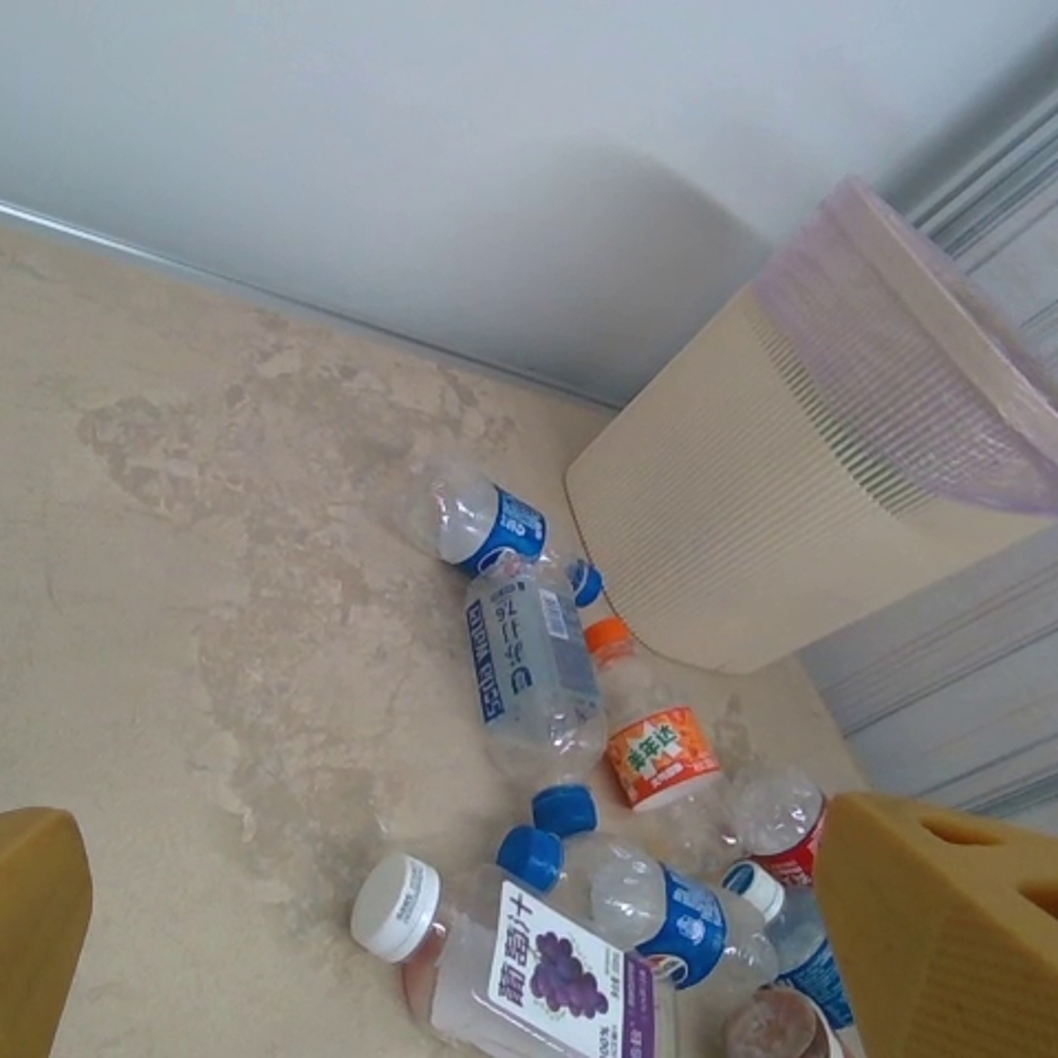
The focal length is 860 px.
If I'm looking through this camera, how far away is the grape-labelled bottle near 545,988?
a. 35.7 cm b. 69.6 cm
a.
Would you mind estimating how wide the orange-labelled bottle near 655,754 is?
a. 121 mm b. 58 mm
b.
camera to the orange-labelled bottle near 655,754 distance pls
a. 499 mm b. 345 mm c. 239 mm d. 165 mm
a.
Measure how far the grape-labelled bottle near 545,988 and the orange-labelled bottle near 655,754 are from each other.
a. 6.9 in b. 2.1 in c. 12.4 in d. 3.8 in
a.
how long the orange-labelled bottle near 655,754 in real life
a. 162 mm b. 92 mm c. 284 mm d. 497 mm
a.
